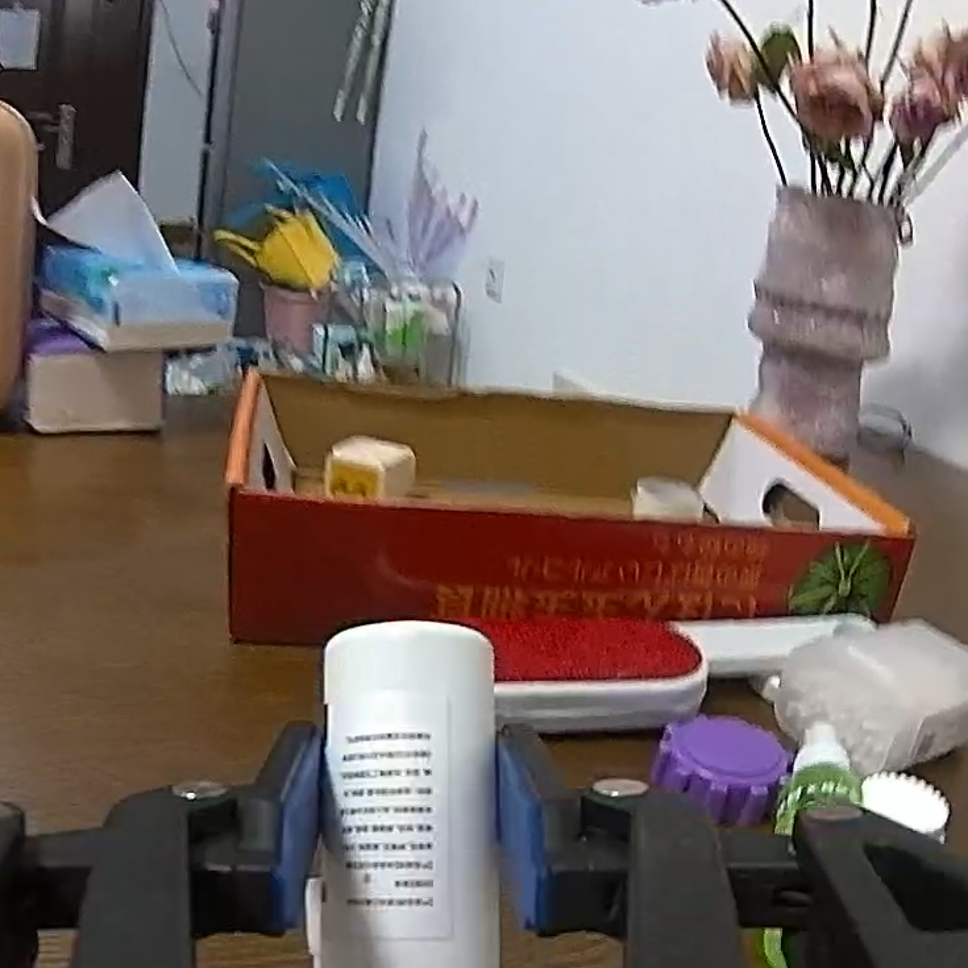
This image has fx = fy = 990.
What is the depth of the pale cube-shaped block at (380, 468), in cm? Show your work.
Actual span: about 5.6 cm
Endpoints: (324, 468), (416, 468)
Span in the image = 416 - 324 = 92 px
Distance from the camera = focal length * actual span / span in the image = 990 * 5.6 / 92 = 60.3 cm
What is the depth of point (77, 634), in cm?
41.1
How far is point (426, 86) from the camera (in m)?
2.671
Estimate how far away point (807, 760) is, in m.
0.328
